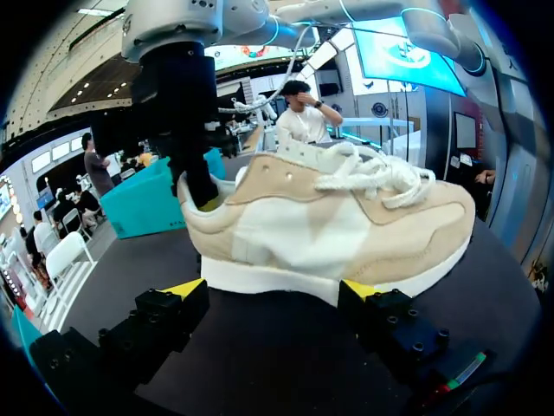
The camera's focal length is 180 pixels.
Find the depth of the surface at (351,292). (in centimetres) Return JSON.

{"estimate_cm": 8.5}

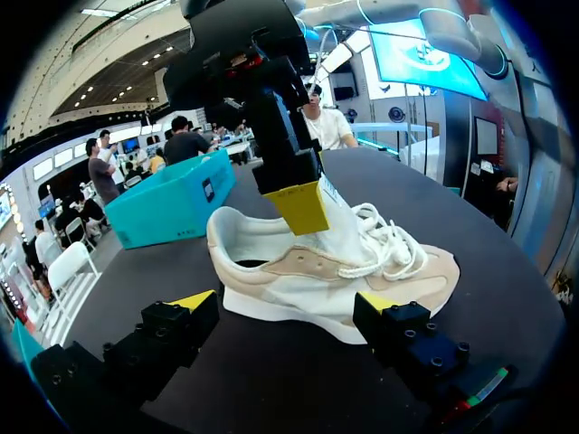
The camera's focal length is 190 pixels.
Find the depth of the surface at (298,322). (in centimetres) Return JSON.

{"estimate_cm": 19.5}

